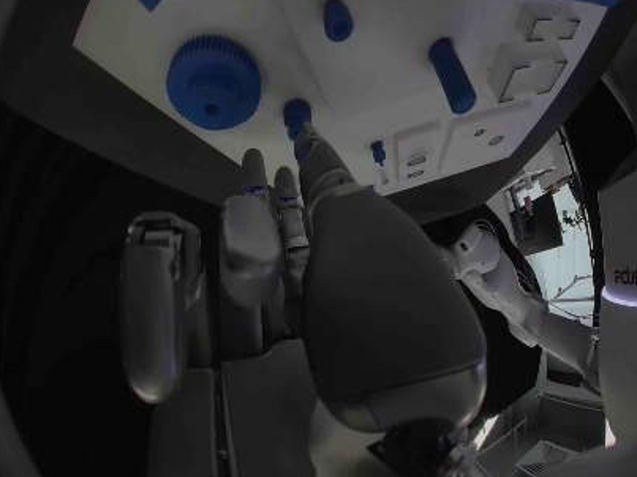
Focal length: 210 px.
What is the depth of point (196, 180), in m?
0.227
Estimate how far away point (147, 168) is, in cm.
18.3
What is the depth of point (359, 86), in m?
0.132
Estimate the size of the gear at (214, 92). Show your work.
Physical size ≈ 5.2 cm
Edges: (214, 35), (214, 130)
Size in pixels = 130 - 35 = 95 px
